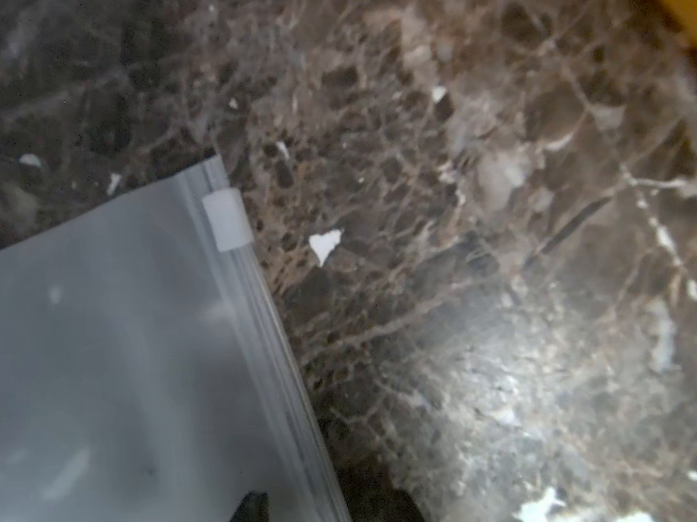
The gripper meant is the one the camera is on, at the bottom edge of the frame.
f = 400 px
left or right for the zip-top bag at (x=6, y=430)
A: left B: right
A
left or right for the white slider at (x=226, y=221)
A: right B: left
B
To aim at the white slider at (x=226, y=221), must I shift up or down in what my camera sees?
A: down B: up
B
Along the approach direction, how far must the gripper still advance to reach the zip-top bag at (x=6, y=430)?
0.5 in.
